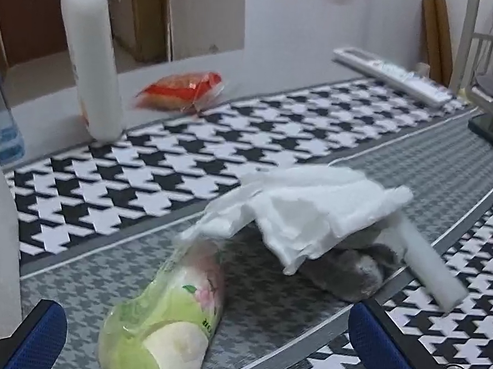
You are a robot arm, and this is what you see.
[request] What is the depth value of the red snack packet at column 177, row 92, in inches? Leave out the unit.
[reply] 12.8
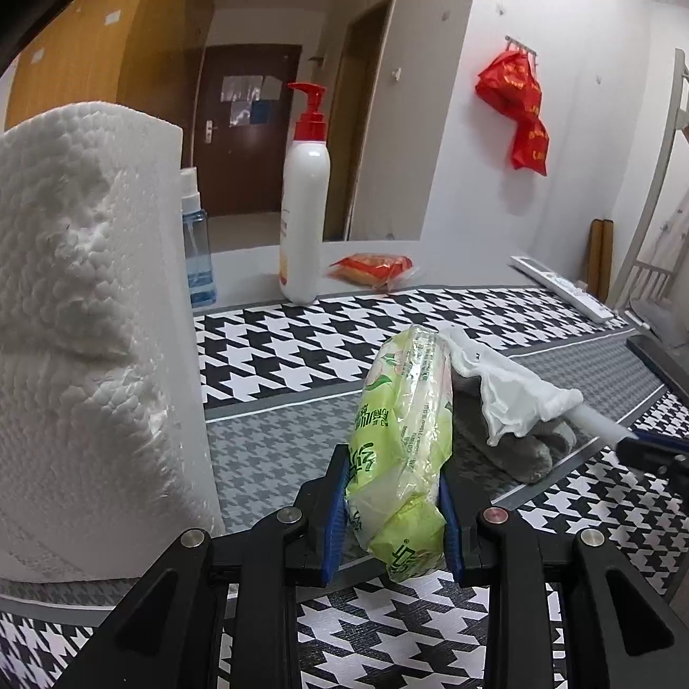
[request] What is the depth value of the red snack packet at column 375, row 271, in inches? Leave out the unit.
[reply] 12.9
